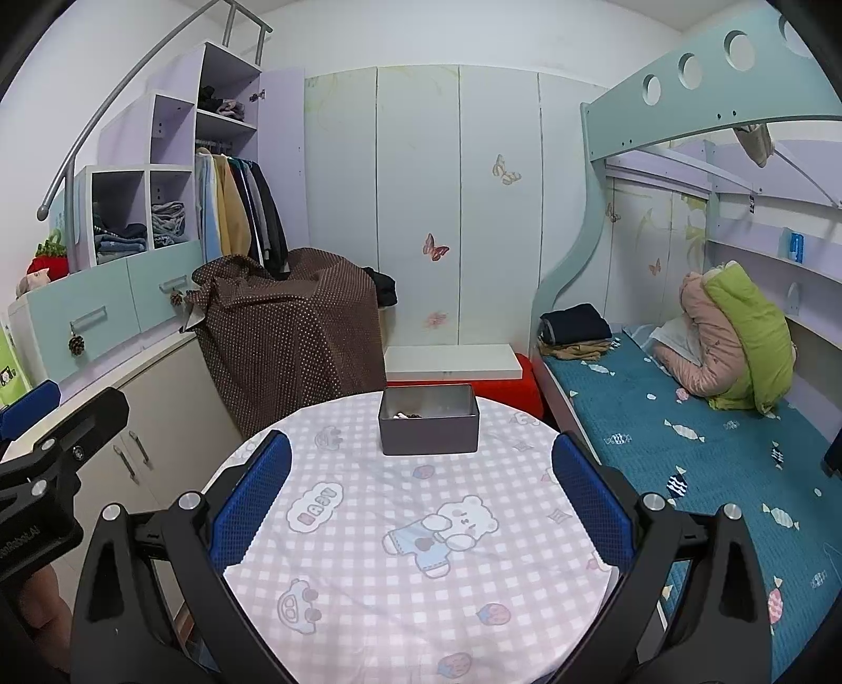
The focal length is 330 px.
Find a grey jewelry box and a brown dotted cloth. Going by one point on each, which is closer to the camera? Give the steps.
Grey jewelry box: at (429, 421), depth ≈ 44.5 cm
Brown dotted cloth: at (290, 337), depth ≈ 87.2 cm
Depths: 44.5 < 87.2
Closer: grey jewelry box
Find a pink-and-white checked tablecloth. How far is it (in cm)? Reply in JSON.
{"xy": [421, 553], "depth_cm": 30.7}
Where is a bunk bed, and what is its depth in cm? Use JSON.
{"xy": [684, 432], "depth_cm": 79.0}
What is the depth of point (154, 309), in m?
0.77
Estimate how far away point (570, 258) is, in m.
1.45
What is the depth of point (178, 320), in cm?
88.0
